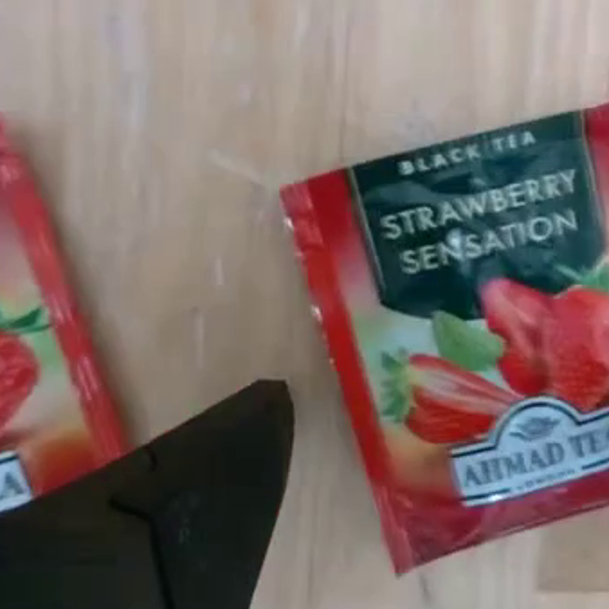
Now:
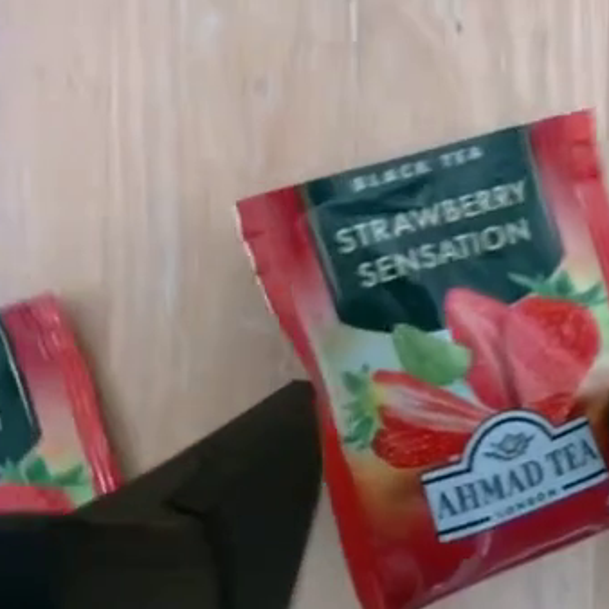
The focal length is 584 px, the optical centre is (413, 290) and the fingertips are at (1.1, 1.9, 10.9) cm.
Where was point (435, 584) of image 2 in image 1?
[454, 540]
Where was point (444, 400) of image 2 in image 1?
[475, 384]
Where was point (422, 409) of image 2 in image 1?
[454, 392]
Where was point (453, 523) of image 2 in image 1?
[476, 491]
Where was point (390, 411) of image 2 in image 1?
[423, 392]
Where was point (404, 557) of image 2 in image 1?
[429, 517]
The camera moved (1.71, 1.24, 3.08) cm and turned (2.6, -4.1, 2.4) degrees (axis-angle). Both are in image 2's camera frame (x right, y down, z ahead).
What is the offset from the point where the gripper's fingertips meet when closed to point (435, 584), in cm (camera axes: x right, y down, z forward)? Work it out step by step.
Same point in image 1: (454, 540)
Lens distortion: small
Without the rotation = (454, 540) rotated by (-2.6, 4.1, -2.4) degrees = (509, 571)
Shift in x = 509 - 435 = 74 px
Pixels from centre = 509 - 413 = 96 px
Depth = (focal length × move right - pixels from centre × move ahead) / shift = (584 × 1.71 - 96 × 3.08) / 74 = (998.64 - 295.68) / 74 = 702.96 / 74 = 9.5 cm
Right of the camera = (x - centre x) × depth / focal length = (435 - 413) × 9.5 / 584 = 0.4 cm
Down from the camera = (y - centre y) × depth / focal length = (584 - 290) × 9.5 / 584 = 4.8 cm
Offset = (right, down, depth) - fingertips = (0.4, 4.8, 9.5) - (1.1, 1.9, 10.9) = (-0.7, 2.9, -1.4) cm
Between the fingers? no
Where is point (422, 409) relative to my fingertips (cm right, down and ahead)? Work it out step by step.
Same point in image 1: (454, 392)
Lens distortion: small
Without the rotation = (454, 392) rotated by (-2.6, 4.1, -2.4) degrees = (502, 418)
Shift in x = 502 - 422 = 80 px
Pixels from centre = 502 - 413 = 89 px
Depth = (focal length × move right - pixels from centre × move ahead) / shift = (584 × 1.71 - 89 × 3.08) / 80 = (998.64 - 274.12) / 80 = 724.52 / 80 = 9.1 cm
Right of the camera = (x - centre x) × depth / focal length = (422 - 413) × 9.1 / 584 = 0.1 cm
Down from the camera = (y - centre y) × depth / focal length = (409 - 290) × 9.1 / 584 = 1.9 cm
Offset = (right, down, depth) - fingertips = (0.1, 1.9, 9.1) - (1.1, 1.9, 10.9) = (-1.0, 0.0, -1.8) cm
Between the fingers? yes
